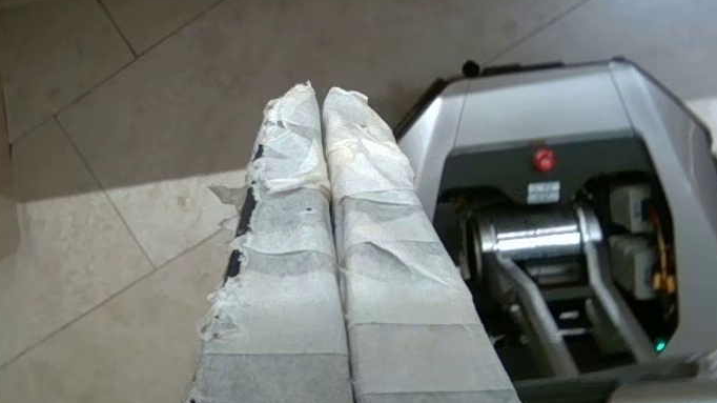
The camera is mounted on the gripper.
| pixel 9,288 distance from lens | 47 inches |
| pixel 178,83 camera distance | 45 inches |
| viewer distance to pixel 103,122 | 46 inches |
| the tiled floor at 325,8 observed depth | 45 inches |
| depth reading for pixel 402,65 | 46 inches |
